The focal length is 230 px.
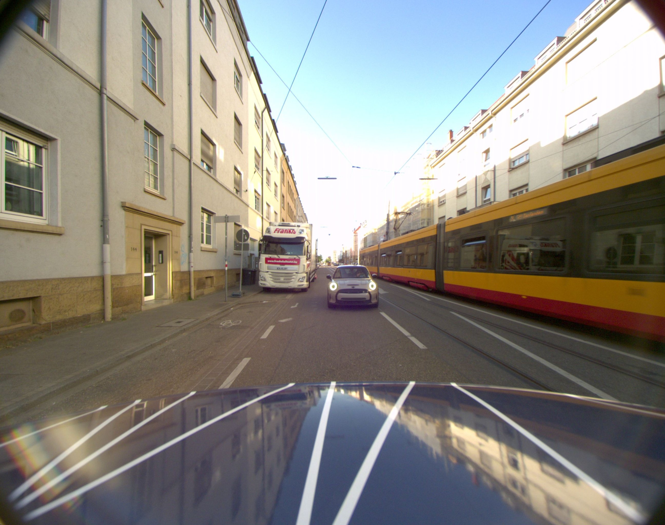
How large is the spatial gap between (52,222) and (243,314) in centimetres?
464

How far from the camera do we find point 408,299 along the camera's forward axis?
34.0 feet

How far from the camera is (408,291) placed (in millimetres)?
13127

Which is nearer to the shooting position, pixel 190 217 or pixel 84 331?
pixel 84 331

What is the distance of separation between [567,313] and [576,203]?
7.30 feet

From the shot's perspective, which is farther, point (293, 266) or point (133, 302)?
point (293, 266)

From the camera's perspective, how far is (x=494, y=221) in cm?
688

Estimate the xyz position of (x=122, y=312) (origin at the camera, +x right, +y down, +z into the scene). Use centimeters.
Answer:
(-553, 123, 610)

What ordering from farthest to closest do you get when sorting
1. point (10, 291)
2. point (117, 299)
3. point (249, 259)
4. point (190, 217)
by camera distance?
point (249, 259)
point (190, 217)
point (117, 299)
point (10, 291)

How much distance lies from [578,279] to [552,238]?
13.4 feet

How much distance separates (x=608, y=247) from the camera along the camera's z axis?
4.11 meters

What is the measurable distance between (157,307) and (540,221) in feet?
35.3

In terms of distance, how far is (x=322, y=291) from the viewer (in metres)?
13.5

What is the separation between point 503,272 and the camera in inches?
255

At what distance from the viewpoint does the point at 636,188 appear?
12.3 ft

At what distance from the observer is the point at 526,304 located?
5.73m

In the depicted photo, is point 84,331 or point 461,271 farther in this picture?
point 461,271

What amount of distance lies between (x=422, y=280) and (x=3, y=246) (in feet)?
41.9

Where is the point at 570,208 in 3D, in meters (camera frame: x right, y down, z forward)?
(4.77, -1.14, 4.71)

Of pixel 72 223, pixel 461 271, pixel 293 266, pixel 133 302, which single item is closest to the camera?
pixel 72 223

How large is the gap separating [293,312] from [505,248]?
6665 mm

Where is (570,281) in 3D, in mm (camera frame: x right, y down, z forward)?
(4799, 322, 4735)

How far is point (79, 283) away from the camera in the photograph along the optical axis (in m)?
5.04
